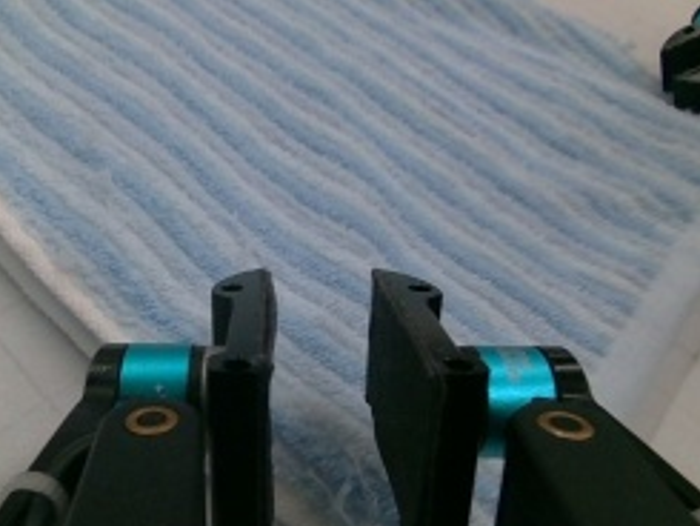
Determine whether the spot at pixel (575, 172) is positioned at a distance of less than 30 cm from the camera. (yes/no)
Yes
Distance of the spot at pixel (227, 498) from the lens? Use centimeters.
About 7.4 cm
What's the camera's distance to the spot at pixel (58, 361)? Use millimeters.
About 121 mm
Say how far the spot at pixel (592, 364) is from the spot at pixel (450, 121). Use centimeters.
About 9.6 cm
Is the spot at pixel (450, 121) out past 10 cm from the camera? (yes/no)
Yes
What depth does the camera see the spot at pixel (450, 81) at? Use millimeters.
About 233 mm
